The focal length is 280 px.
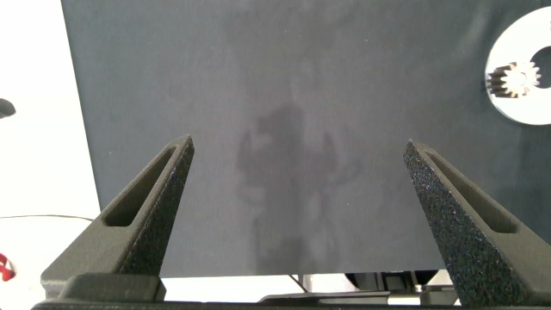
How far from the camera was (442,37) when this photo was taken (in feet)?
1.159

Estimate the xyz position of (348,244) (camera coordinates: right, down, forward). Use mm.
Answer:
(106, 131, 405)

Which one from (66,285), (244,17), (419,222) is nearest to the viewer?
(66,285)

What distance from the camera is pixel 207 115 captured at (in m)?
0.376

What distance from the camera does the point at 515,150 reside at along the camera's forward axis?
375 millimetres

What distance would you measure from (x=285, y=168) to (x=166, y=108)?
0.180m

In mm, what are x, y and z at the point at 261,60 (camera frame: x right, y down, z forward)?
(-18, -122, 362)

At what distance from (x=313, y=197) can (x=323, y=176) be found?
0.033 metres

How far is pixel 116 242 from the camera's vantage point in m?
0.071

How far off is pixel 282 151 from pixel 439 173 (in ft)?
0.947

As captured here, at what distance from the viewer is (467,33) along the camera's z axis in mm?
352

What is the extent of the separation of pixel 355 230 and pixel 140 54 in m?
0.379

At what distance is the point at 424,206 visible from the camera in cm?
11.0

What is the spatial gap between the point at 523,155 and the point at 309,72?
0.312 m

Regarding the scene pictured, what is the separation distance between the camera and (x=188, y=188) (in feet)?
1.294

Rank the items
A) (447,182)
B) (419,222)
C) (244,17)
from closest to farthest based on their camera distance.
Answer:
(447,182)
(244,17)
(419,222)

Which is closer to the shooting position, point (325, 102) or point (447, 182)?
point (447, 182)

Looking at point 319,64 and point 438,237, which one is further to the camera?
point 319,64

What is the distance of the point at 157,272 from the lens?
0.279ft

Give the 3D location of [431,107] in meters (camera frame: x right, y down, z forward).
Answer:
(0.208, -0.063, 0.369)

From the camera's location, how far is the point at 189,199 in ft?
1.305

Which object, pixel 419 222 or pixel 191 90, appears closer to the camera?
pixel 191 90

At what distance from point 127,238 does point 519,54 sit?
1.514 feet
